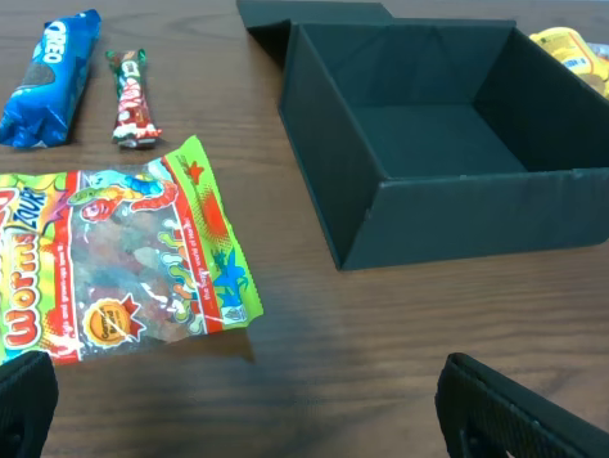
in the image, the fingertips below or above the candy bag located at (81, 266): Below.
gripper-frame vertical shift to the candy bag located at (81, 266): 5 centimeters down.
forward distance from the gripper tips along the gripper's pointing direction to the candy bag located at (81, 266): 13 centimeters.
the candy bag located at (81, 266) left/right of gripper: Left.
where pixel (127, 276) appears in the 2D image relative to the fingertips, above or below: Above.
